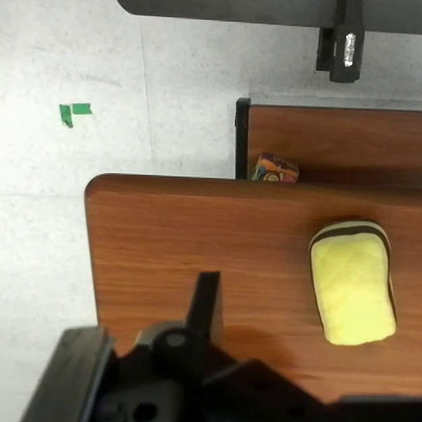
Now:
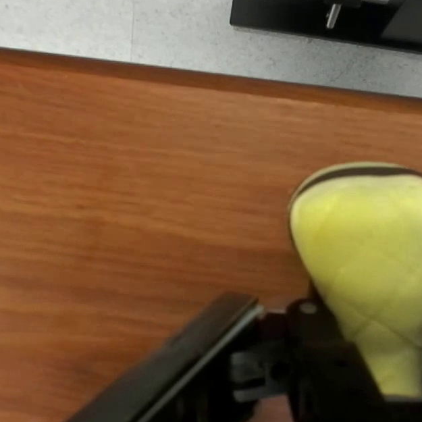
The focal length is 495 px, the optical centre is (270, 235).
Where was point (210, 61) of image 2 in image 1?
hidden
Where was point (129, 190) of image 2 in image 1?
[213, 253]
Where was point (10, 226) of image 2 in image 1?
[148, 276]
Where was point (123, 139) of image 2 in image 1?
[207, 227]
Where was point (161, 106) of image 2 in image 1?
[227, 209]
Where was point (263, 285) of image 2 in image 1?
[292, 296]
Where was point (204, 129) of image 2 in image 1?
[252, 219]
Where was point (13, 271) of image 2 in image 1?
[152, 298]
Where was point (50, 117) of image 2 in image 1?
[164, 219]
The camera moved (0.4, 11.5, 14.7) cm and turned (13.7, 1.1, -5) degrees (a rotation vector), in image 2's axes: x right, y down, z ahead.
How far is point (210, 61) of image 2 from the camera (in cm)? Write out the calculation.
Same point in image 1: hidden, so can't triangulate
Estimated depth ≈ 90.6 cm
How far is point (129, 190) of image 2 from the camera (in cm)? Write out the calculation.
Same point in image 1: (213, 253)
Lens distortion: small
Corrected for the turn = (213, 253) rotated by (-13.7, -1.1, 5) degrees = (194, 369)
Disparity in y = 369 - 190 = 179 px
Pixels from centre = 369 - 235 = 134 px
Depth = (focal length * move down - pixels from centre * move ahead) / disparity = (495 * 11.5 - 134 * 14.7) / 179 = (5692.5 - 1969.8) / 179 = 3722.7 / 179 = 20.8 cm
